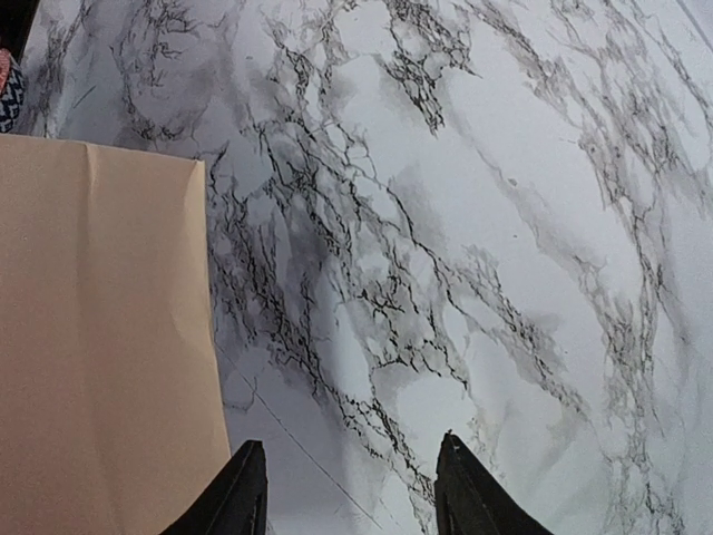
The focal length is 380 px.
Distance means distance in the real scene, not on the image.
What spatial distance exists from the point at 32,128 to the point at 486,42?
0.400m

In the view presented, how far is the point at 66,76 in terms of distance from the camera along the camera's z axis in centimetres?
26.8

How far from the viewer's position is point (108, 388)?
0.114 meters

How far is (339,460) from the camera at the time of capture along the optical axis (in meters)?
0.202

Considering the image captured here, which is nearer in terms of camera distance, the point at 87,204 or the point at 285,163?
the point at 87,204

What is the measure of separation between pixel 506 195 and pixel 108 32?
1.220 feet

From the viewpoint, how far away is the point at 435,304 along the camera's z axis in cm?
20.9

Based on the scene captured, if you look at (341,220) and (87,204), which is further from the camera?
(341,220)

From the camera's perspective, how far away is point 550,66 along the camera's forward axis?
22.3 cm

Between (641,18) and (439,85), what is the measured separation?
0.747 ft

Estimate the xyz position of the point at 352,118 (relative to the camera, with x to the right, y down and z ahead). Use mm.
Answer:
(3, -92, 230)

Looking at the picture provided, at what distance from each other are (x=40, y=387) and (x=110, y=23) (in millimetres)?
349

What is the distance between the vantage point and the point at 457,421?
7.83 inches

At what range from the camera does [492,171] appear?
0.217 meters

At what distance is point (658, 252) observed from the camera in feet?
0.652

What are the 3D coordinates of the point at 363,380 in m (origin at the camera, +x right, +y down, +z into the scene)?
(0.009, 0.064, 0.207)

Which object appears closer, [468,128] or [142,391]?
[142,391]
